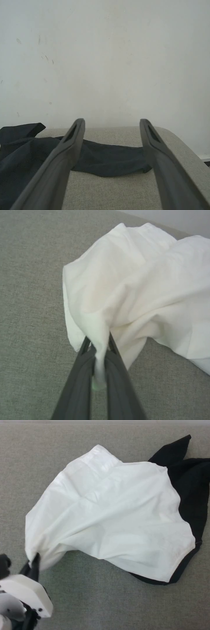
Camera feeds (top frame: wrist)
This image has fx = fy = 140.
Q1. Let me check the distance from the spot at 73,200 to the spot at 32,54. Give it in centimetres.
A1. 42.3 centimetres

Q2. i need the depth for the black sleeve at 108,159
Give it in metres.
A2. 0.318 metres

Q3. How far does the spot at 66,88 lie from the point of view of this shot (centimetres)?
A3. 51.3 centimetres

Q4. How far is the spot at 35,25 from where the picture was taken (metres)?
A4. 0.425 metres

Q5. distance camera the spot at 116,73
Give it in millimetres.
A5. 501 millimetres

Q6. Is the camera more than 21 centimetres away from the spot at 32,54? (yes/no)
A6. yes

